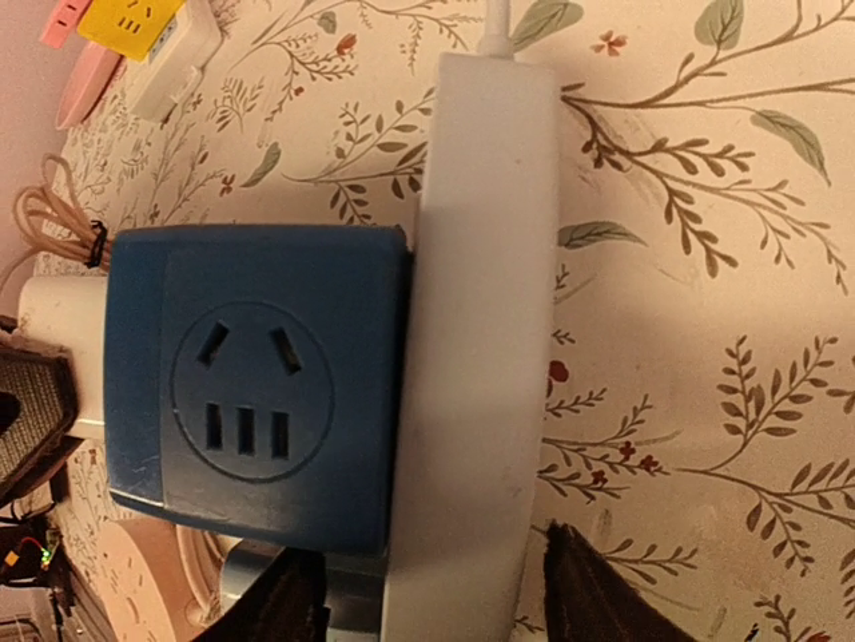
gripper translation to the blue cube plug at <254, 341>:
3.0 cm left / 5.3 cm up / 0.1 cm forward
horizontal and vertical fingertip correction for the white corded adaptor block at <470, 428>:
0.6 cm right / 3.8 cm up
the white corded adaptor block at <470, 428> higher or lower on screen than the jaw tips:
higher
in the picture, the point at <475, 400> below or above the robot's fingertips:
above
